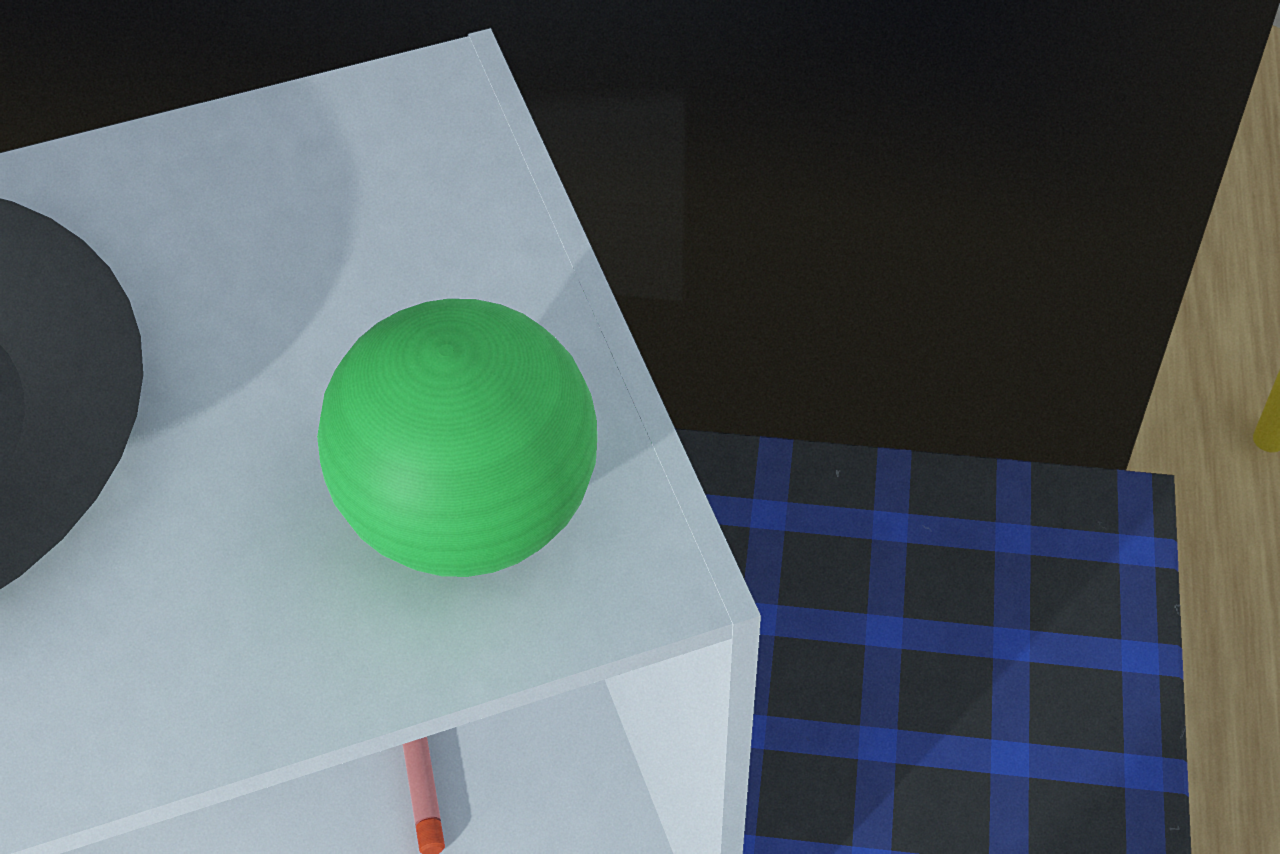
what is distance of the ball at [457, 437] to the camera
Give it in cm. Number only. Answer: 43.8
Give the depth of pixel [711, 7] relative to the camera. Give it in cm. Number only. Answer: 74.9
Identify whichever of pixel [562, 546] and pixel [623, 715] lies farther from the camera. Answer: pixel [623, 715]
